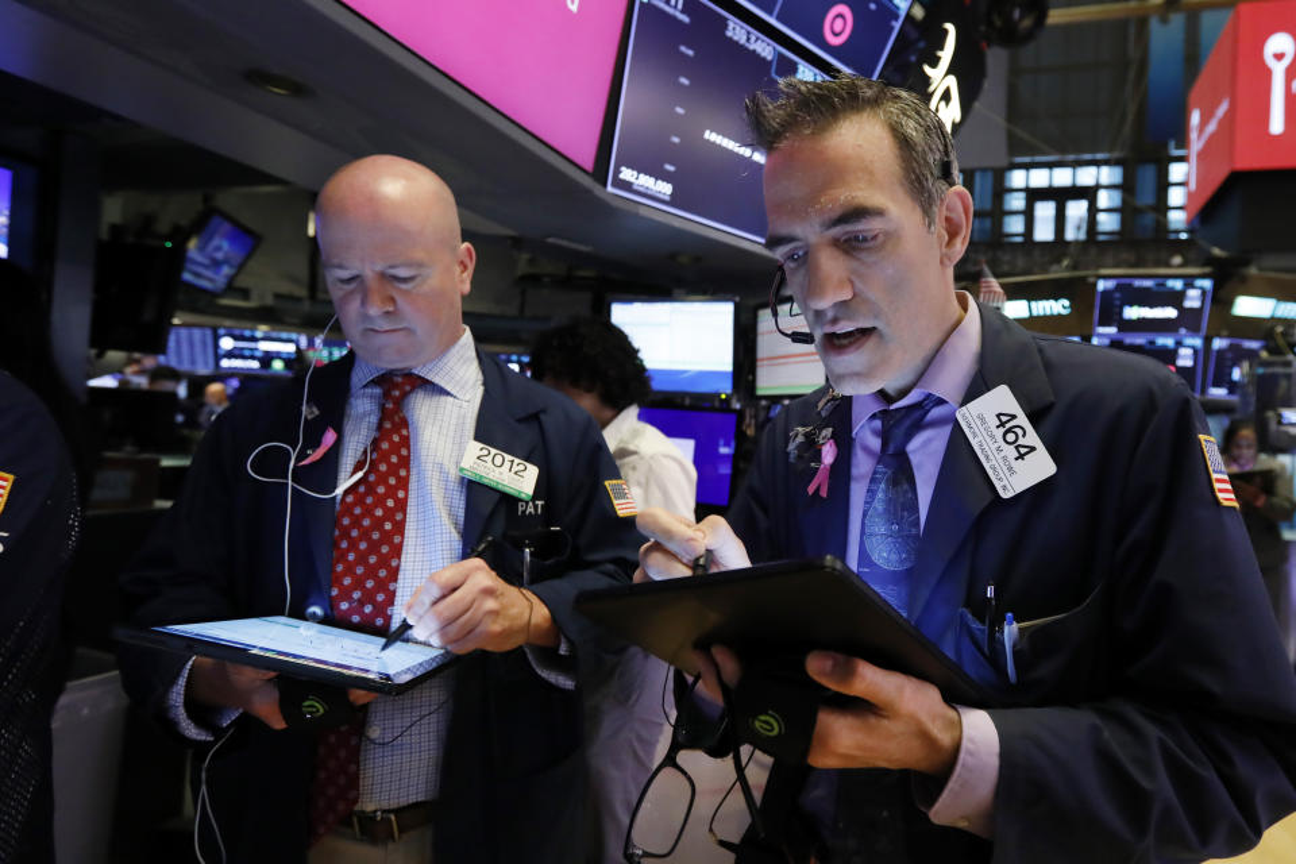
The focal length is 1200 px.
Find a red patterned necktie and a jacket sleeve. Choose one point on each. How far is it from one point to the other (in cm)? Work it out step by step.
Red patterned necktie: pixel (363, 583), depth ≈ 119.0 cm
Jacket sleeve: pixel (182, 566), depth ≈ 119.8 cm
Offset across the image ≈ 18.3 cm
Depth offset = 119.8 − 119.0 = 0.8 cm
Total distance = √(offset across the image² + depth offset²) = √(18.3² + 0.8²) = 18.3 cm
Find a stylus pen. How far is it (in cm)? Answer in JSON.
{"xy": [407, 624], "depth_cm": 105.0}
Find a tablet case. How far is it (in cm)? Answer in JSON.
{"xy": [778, 621], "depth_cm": 80.8}
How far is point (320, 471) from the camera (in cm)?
121.8
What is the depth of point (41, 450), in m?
1.05
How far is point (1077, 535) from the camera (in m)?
0.89
